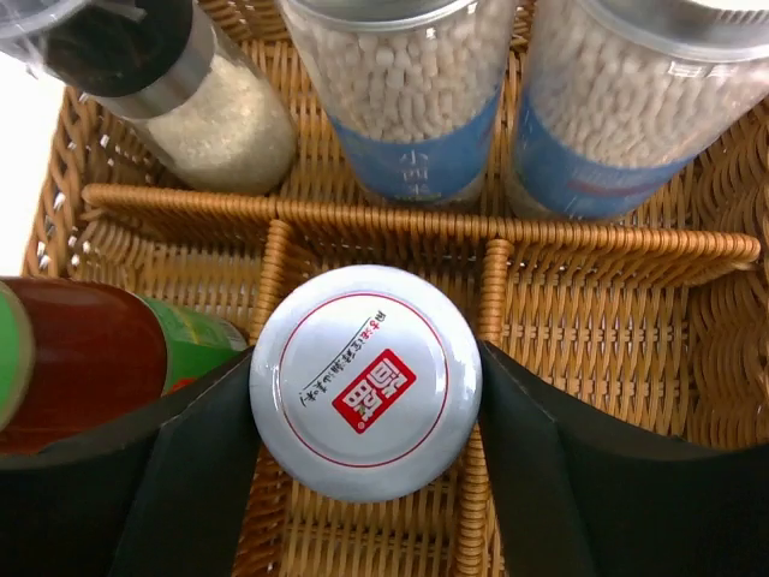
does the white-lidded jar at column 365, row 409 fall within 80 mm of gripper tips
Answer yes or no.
yes
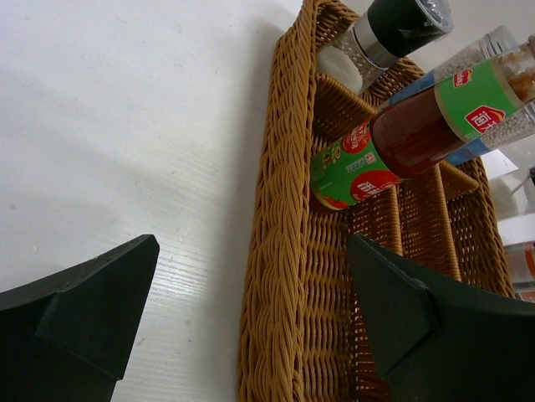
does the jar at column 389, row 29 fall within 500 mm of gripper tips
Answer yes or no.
yes
